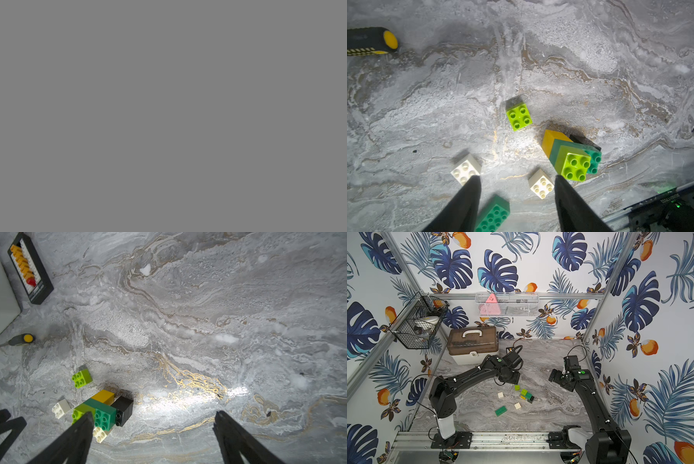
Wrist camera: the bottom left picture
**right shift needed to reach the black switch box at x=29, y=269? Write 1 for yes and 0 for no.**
0

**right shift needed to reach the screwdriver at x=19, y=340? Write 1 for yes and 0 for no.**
0

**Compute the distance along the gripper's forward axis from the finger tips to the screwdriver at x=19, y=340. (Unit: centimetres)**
Estimated 23.9cm.

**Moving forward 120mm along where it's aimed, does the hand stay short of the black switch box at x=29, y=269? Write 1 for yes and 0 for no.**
1

